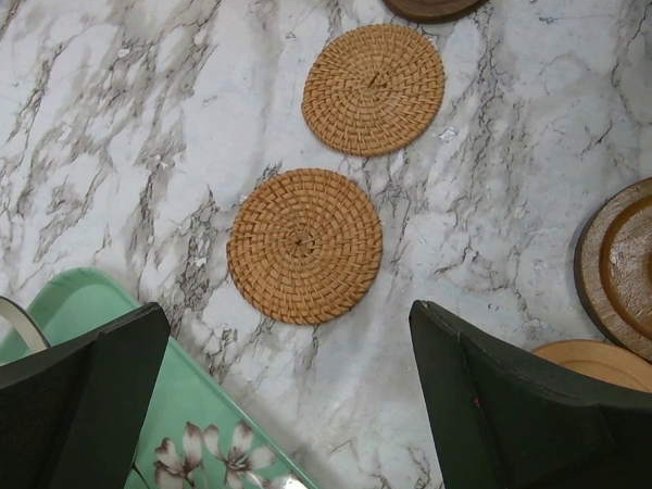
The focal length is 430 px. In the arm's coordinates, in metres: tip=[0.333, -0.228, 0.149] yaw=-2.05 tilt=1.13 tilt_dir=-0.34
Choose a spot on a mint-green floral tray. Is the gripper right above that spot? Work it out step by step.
Mint-green floral tray: at (203, 454)
Where the gripper would land: (352, 333)
Error right in the picture ~ -0.101 m
Error up in the picture ~ -0.077 m
Picture right, in the arm's axes = (cos(yaw), sin(yaw)) = (cos(-2.05), sin(-2.05)) = (-0.461, -0.887)
Picture up, in the arm's axes = (-sin(yaw), cos(yaw)) = (0.887, -0.461)
Move = error right * picture right + error up * picture up = -0.101 * (-0.461, -0.887) + (-0.077) * (0.887, -0.461) = (-0.022, 0.125) m
Target = tip + move = (0.333, -0.228) + (-0.022, 0.125) = (0.311, -0.103) m
Length of the move = sqrt((-0.022)**2 + 0.125**2) = 0.127 m
Lined up (within 0.02 m)? 0.127 >= 0.02, so no
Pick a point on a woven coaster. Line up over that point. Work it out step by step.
Woven coaster: at (305, 241)
Where the gripper would land: (352, 333)
Error right in the picture ~ -0.028 m
Error up in the picture ~ 0.061 m
Picture right, in the arm's axes = (cos(yaw), sin(yaw)) = (cos(-2.05), sin(-2.05)) = (-0.461, -0.887)
Picture up, in the arm's axes = (-sin(yaw), cos(yaw)) = (0.887, -0.461)
Move = error right * picture right + error up * picture up = -0.028 * (-0.461, -0.887) + 0.061 * (0.887, -0.461) = (0.067, -0.003) m
Target = tip + move = (0.333, -0.228) + (0.067, -0.003) = (0.400, -0.231) m
Length of the move = sqrt(0.067**2 + (-0.003)**2) = 0.067 m
Lined up before the move (within 0.02 m)? 0.067 >= 0.02, so no
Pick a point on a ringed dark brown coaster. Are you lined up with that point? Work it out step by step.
Ringed dark brown coaster: at (614, 247)
Where the gripper would land: (352, 333)
Error right in the picture ~ 0.151 m
Error up in the picture ~ 0.043 m
Picture right, in the arm's axes = (cos(yaw), sin(yaw)) = (cos(-2.05), sin(-2.05)) = (-0.461, -0.887)
Picture up, in the arm's axes = (-sin(yaw), cos(yaw)) = (0.887, -0.461)
Move = error right * picture right + error up * picture up = 0.151 * (-0.461, -0.887) + 0.043 * (0.887, -0.461) = (-0.031, -0.154) m
Target = tip + move = (0.333, -0.228) + (-0.031, -0.154) = (0.302, -0.382) m
Length of the move = sqrt((-0.031)**2 + (-0.154)**2) = 0.157 m
Lined up (within 0.02 m)? 0.157 >= 0.02, so no
